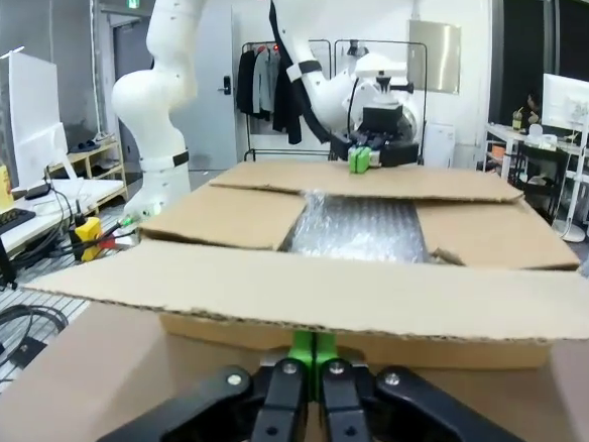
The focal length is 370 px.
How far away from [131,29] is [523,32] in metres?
4.88

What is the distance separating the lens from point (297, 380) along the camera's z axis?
99mm

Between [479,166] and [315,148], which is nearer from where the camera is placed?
[479,166]

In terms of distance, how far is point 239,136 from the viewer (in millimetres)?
4244

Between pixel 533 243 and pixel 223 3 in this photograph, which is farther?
pixel 223 3

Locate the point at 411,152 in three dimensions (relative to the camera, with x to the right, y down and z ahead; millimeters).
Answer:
(159, -93, 465)

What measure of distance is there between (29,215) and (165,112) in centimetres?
53.3

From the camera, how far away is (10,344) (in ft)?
1.51

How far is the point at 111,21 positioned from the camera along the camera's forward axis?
332.7 cm

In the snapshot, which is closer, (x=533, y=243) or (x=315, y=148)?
(x=533, y=243)

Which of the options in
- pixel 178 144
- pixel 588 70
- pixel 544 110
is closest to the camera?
pixel 178 144

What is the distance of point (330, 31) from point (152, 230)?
402.7cm

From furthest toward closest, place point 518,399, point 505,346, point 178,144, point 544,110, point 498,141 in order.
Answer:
1. point 498,141
2. point 544,110
3. point 178,144
4. point 505,346
5. point 518,399

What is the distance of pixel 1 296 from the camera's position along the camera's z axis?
0.59 metres

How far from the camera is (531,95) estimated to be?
11.400ft

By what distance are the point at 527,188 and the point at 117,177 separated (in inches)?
153.03

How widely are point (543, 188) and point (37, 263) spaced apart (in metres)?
3.10

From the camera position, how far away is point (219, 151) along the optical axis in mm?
4240

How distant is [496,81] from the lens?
3.64 m

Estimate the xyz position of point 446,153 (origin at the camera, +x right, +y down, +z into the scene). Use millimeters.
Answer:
(1743, -774, 3840)

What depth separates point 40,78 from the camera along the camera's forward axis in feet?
3.02

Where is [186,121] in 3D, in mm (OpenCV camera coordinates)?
(-1311, -1203, 4112)

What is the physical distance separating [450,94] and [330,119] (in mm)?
3835
